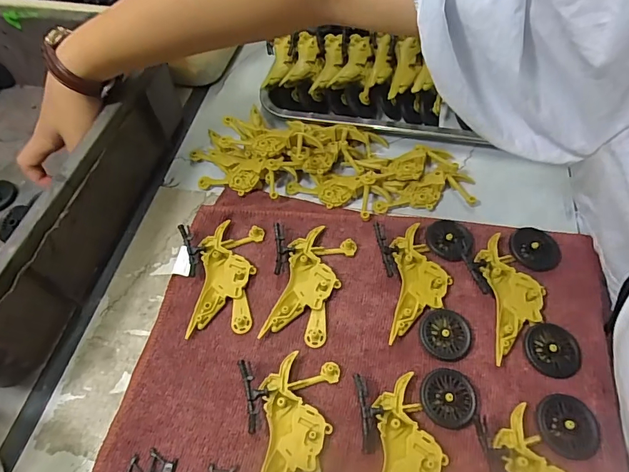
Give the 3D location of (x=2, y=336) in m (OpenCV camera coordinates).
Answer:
(-0.212, 0.068, 0.281)

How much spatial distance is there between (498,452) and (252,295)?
0.675 ft

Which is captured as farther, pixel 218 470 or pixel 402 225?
pixel 402 225

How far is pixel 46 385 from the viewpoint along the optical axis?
322 millimetres

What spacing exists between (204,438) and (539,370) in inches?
9.46

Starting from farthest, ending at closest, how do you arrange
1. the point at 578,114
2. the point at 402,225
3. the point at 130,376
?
the point at 402,225 → the point at 130,376 → the point at 578,114

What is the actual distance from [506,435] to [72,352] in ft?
1.08

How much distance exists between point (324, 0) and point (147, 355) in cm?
28.1

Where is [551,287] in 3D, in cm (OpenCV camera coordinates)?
(18.6, 4.1, 32.5)

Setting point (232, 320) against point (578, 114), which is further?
point (232, 320)

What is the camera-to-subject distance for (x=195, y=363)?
1.033ft

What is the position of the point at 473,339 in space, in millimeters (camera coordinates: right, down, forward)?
(119, 78, 311)

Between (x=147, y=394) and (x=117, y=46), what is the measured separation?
0.25 metres

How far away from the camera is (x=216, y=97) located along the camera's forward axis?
1.607 ft

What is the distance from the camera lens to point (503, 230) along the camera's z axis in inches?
14.35

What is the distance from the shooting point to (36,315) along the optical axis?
30.7cm

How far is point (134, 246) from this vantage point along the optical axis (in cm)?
38.5

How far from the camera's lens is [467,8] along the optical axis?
20.0 centimetres

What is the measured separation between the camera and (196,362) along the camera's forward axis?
31.5 centimetres

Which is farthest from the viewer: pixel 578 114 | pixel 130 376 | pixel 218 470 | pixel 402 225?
pixel 402 225

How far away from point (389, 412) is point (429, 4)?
24.3 centimetres

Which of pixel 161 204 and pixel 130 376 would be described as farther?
pixel 161 204

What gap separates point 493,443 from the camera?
0.26 m
